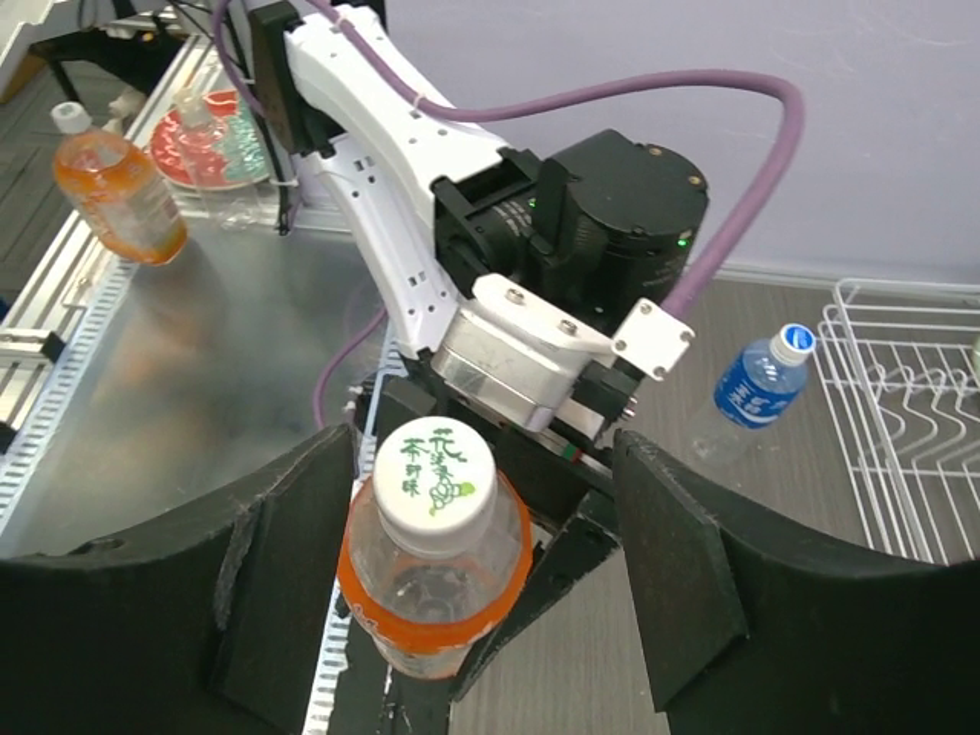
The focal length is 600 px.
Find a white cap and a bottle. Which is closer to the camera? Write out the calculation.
White cap: at (434, 466), depth: about 13.8 cm
Bottle: at (107, 176), depth: about 65.5 cm
Depths: 13.8 < 65.5
Closer: white cap
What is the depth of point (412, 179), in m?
0.338
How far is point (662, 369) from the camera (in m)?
0.175
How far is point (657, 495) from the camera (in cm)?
10.4
